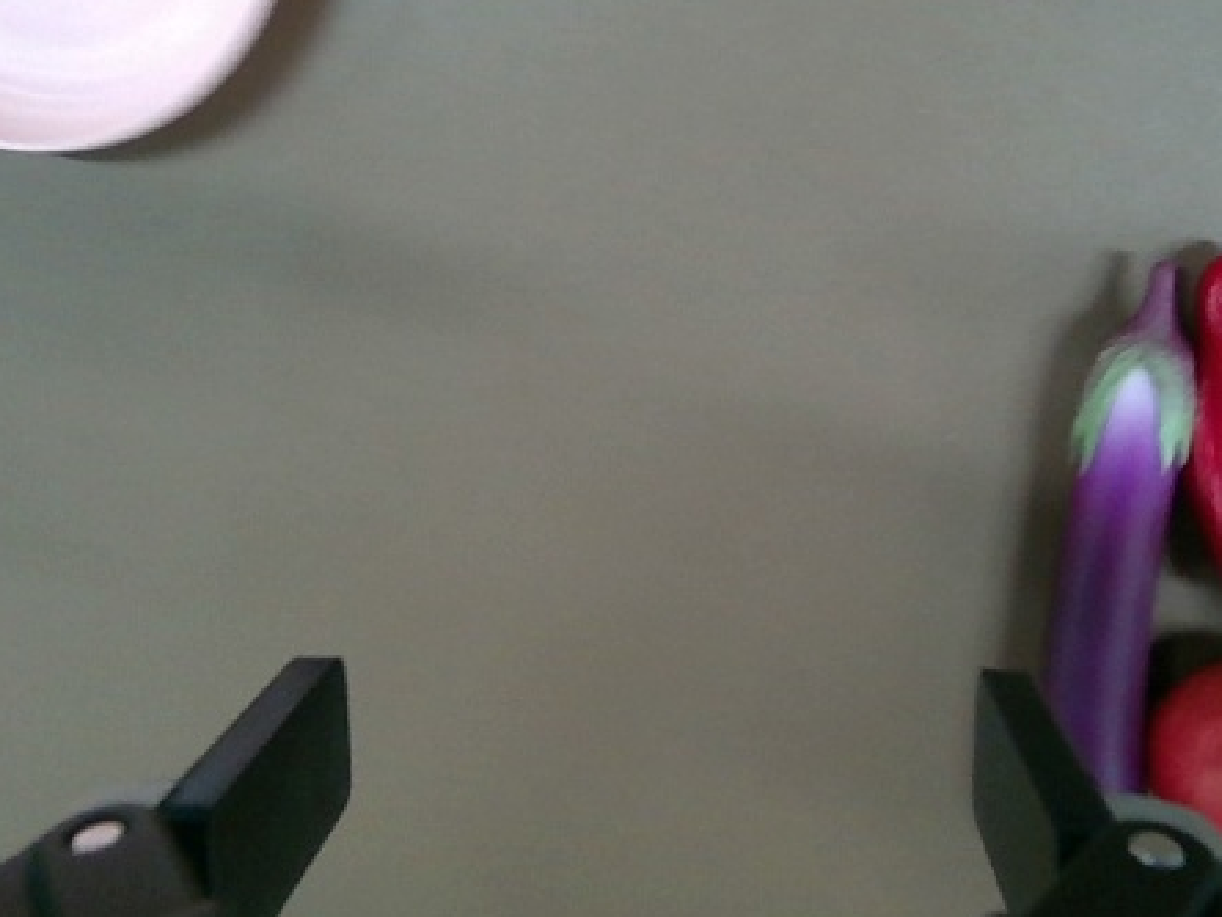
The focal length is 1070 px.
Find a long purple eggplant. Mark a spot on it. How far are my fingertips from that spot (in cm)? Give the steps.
Where the fingertips would meet: at (662, 729), depth: about 16.4 cm
Long purple eggplant: at (1140, 397), depth: about 36.7 cm
Ahead = object depth - fingertip depth = 36.7 - 16.4 = 20.3 cm
Right of the fingertips: about 15.2 cm
Down from the fingertips: about -3.7 cm
Total distance = sqrt(ahead^2 + right^2 + down^2) = sqrt(20.3^2 + 15.2^2 + (-3.7)^2) = 25.6 cm
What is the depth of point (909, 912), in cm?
45.7
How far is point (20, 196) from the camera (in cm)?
40.0
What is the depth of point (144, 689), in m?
0.45
